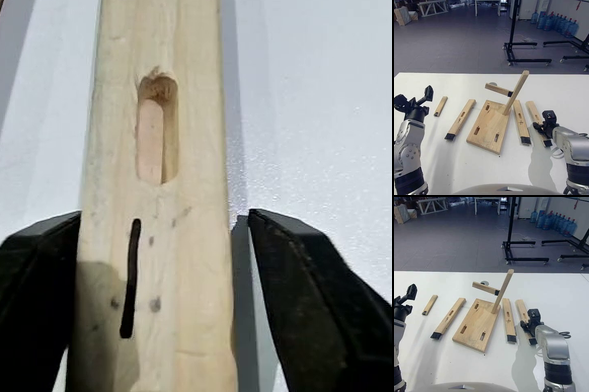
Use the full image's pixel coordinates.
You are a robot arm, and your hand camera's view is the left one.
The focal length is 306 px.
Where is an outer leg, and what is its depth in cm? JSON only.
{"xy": [151, 66], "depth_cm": 9.7}
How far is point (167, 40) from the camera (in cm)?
10.0
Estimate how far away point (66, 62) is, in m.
0.131
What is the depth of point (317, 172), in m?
0.114
